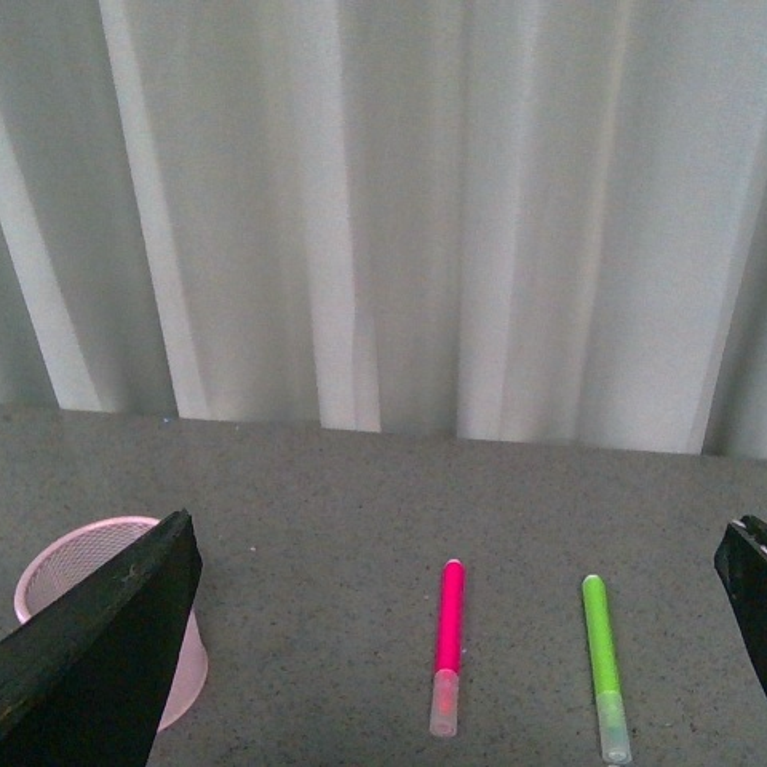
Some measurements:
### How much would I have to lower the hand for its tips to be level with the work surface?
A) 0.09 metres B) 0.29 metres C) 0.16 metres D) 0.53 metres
B

